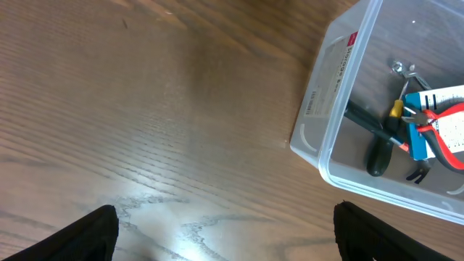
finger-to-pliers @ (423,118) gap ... 10.4in.
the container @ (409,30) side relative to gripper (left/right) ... Right.
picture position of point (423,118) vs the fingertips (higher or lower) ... Higher.
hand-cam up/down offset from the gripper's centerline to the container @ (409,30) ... 2.2in up.
